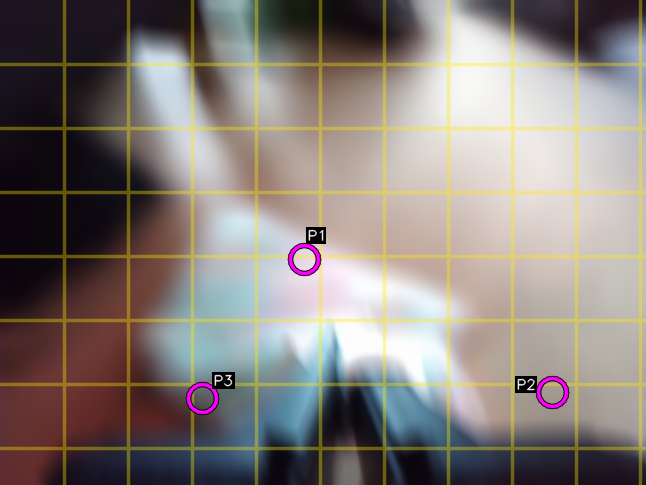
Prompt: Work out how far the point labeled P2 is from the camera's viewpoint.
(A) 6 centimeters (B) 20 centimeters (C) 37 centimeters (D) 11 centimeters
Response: C

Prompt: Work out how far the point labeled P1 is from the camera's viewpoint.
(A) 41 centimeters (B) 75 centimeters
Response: A

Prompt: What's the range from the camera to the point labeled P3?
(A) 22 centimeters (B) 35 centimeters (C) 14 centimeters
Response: B

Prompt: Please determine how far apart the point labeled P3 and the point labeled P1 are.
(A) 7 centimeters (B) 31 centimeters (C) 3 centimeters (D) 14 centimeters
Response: D

